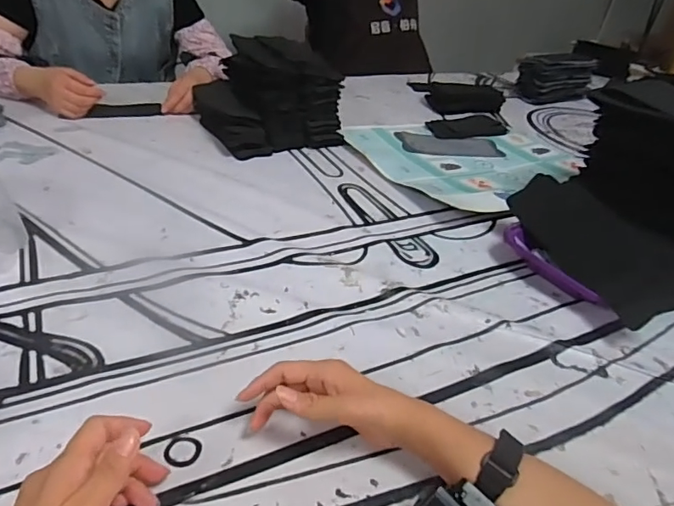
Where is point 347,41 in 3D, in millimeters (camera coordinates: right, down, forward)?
(32, -642, 1528)

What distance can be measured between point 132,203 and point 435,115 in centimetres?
70.1

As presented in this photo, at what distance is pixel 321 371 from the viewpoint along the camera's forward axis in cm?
43.4

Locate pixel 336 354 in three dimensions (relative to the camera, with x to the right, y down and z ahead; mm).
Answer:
(0, 110, 547)

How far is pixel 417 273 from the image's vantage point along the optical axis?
67.7 centimetres

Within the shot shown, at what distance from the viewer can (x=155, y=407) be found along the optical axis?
45.3 centimetres

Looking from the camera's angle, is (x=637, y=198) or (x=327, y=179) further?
(x=327, y=179)

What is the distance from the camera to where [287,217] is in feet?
2.478

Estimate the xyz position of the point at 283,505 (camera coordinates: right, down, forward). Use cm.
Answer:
(-4.3, 20.1, 40.2)

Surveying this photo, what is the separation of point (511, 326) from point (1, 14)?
117.8 cm

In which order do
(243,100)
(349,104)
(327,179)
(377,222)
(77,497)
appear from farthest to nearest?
(349,104) > (243,100) > (327,179) > (377,222) > (77,497)

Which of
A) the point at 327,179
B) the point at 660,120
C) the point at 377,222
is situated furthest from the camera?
the point at 327,179

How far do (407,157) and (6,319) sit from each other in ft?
2.260

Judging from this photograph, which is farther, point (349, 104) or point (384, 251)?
point (349, 104)

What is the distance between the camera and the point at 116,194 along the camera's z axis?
73.8 cm

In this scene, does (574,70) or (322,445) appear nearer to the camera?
(322,445)

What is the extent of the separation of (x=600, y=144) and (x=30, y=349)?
2.440 feet

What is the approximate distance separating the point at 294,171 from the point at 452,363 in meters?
0.458

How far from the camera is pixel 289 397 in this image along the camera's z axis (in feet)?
1.336

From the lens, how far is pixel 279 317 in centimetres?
57.2

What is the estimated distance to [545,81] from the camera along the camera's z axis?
1.246m

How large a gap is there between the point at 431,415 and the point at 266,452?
147mm

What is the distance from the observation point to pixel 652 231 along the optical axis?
66.5 cm
